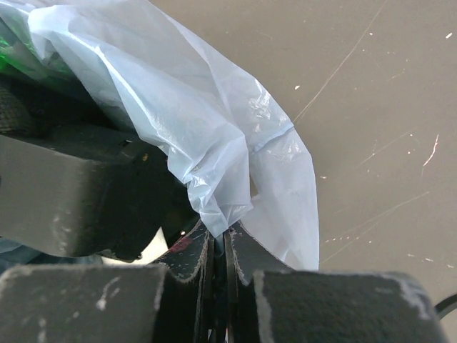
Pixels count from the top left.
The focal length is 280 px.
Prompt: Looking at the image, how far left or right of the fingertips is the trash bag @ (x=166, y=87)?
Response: Left by 2.0 cm

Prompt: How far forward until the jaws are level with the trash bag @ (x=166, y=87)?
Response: 1.4 cm

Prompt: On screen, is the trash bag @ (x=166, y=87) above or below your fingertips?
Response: Above

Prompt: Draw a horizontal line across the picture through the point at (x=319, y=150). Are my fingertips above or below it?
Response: Below

